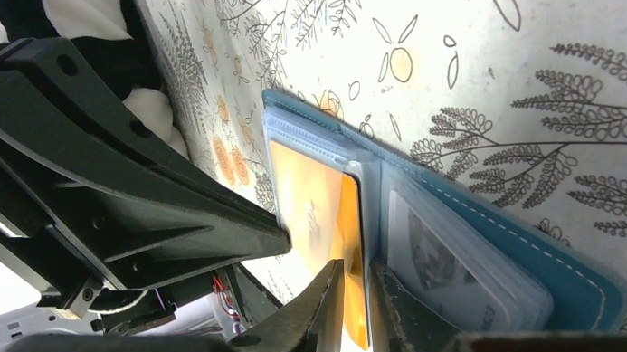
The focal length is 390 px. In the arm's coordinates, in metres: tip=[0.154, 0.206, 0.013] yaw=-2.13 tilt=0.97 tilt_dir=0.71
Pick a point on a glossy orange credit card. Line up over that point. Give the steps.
Glossy orange credit card: pixel (319, 214)
Spot straight below the gripper: (356, 266)
Error right in the picture ≈ -0.021 m
Error up in the picture ≈ 0.014 m
Picture right, in the arm's axes = (cos(yaw), sin(yaw)) = (cos(-2.13), sin(-2.13)) = (-0.531, -0.848)
Picture up, in the arm's axes = (-sin(yaw), cos(yaw)) = (0.848, -0.531)
Move = error right × picture right + error up × picture up = -0.021 × (-0.531, -0.848) + 0.014 × (0.848, -0.531) = (0.023, 0.010) m
Goal = tip + move = (0.154, 0.206) + (0.023, 0.010) = (0.177, 0.216) m
Distance to move = √(0.023² + 0.010²) = 0.025 m
Lined up before the move (within 0.02 m)? 0.025 ≥ 0.02, so no
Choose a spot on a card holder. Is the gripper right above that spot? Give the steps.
Card holder: pixel (514, 233)
Spot straight below the gripper: (356, 266)
Error right in the picture ≈ 0.051 m
Error up in the picture ≈ 0.044 m
Picture right, in the arm's axes = (cos(yaw), sin(yaw)) = (cos(-2.13), sin(-2.13)) = (-0.531, -0.848)
Picture up, in the arm's axes = (-sin(yaw), cos(yaw)) = (0.848, -0.531)
Move = error right × picture right + error up × picture up = 0.051 × (-0.531, -0.848) + 0.044 × (0.848, -0.531) = (0.010, -0.067) m
Goal = tip + move = (0.154, 0.206) + (0.010, -0.067) = (0.164, 0.139) m
Distance to move = √(0.010² + (-0.067)²) = 0.068 m
Lined up (within 0.02 m)? 0.068 ≥ 0.02, so no
